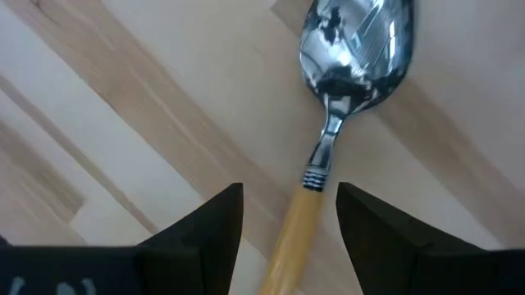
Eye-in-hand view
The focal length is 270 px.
In gripper coordinates, how is the spoon near (344, 74) offset from the fingertips?
Right by 2 cm, up by 5 cm, forward by 1 cm.
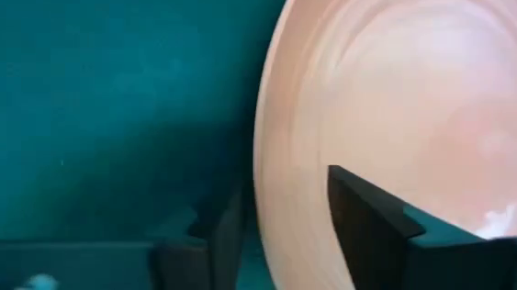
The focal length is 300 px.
In gripper coordinates, how is the plate near (403, 97) offset from the fingertips?
Right by 6 cm, up by 2 cm, forward by 4 cm.
